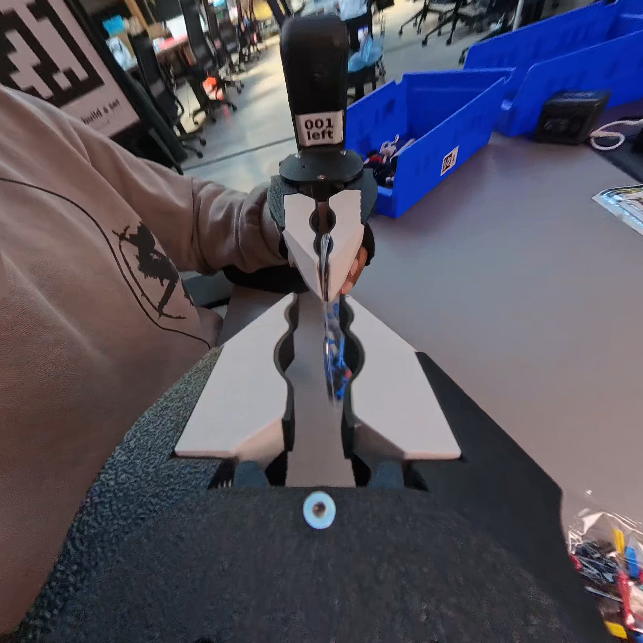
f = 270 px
- What's the range from the camera to the point at (176, 8), in m? Round it. Reply in plain English.
- About 4.5 m from the camera.
- Distance from camera: which is greater, the point at (336, 55) or the point at (371, 74)? Reply in plain English.
- Looks like the point at (371, 74).
- What's the z-distance of the point at (387, 78) from the camera, in m? Round it. Reply in plain English.
- The camera is 3.1 m from the point at (387, 78).
- From where the camera sits, does the point at (256, 261) lie nearer than the point at (207, 117)? Answer yes or no.
- yes
- Estimate depth: the point at (261, 94). Use m. Round it. Reply in plain English.
- The depth is 4.1 m.
- how far is it the point at (256, 261) to the point at (176, 8)
Use m. Round it. Reply in plain English.
- roughly 6.9 m
